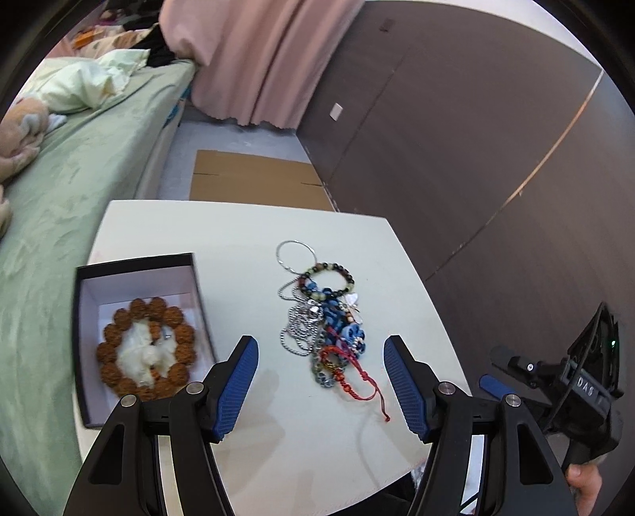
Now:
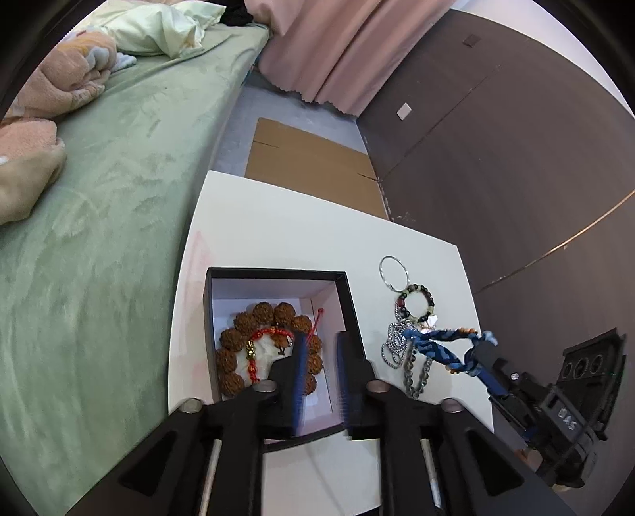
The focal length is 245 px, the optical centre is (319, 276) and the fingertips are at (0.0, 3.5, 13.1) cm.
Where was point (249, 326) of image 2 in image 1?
[122, 321]
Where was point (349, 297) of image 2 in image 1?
[195, 275]
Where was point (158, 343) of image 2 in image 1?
[68, 347]
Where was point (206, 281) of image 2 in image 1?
[76, 282]
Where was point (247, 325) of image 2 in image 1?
[121, 320]
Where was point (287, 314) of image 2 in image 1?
[157, 306]
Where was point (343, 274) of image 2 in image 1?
[190, 255]
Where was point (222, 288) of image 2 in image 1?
[98, 289]
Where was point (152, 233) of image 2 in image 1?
[67, 260]
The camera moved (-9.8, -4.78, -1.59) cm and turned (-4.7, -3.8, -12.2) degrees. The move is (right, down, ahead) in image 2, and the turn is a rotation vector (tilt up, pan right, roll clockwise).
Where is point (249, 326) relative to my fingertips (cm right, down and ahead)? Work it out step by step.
Same point in image 1: (122, 321)
Lens distortion: too large to triangulate
Depth ≈ 17.4 cm
Right of the camera ≈ -5.2 cm
Down from the camera ≈ 3.8 cm
From the fingertips = (right, down, depth) − fingertips = (-5.2, 3.8, 17.4) − (0.0, 3.5, 13.1) = (-5.2, 0.3, 4.3) cm
Is that point where the fingertips would close? no
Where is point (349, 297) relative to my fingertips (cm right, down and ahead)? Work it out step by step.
Same point in image 1: (195, 275)
Lens distortion: too large to triangulate
Depth ≈ 18.2 cm
Right of the camera = (x − centre x) × depth ÷ focal length = (349 − 319) × 18.2 ÷ 245 = 2.2 cm
Down from the camera = (y − centre y) × depth ÷ focal length = (297 − 276) × 18.2 ÷ 245 = 1.6 cm
From the fingertips = (right, down, depth) − fingertips = (2.2, 1.6, 18.2) − (0.0, 3.5, 13.1) = (2.2, -1.9, 5.1) cm
Is that point where the fingertips would close? no
